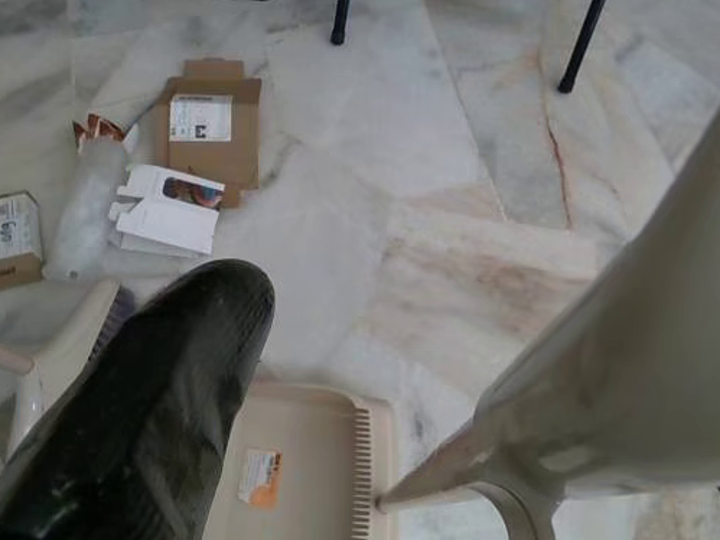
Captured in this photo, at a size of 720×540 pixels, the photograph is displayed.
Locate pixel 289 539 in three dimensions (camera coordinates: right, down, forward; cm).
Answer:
(-8.2, 31.0, 68.0)

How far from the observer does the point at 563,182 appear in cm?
88.2

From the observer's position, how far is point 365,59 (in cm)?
94.8

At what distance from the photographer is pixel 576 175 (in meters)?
0.89

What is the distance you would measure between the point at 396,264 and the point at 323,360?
0.17m

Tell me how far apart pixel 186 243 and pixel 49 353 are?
230mm

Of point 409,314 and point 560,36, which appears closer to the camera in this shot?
point 409,314

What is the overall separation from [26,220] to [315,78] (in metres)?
0.48

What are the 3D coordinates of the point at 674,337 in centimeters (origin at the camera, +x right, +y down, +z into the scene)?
(3.8, 0.8, 7.1)

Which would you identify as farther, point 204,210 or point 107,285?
point 204,210

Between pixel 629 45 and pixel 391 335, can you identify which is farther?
pixel 629 45

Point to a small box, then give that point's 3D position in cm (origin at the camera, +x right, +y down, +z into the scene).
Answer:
[3,238], at (-47.9, -4.1, 76.8)

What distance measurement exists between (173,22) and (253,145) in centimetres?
30.7

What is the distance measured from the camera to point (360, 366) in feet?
2.53

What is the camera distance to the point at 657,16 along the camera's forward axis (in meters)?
1.00

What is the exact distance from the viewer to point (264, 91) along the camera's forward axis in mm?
916

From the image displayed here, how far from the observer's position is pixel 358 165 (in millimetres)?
877

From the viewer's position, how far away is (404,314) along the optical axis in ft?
2.62
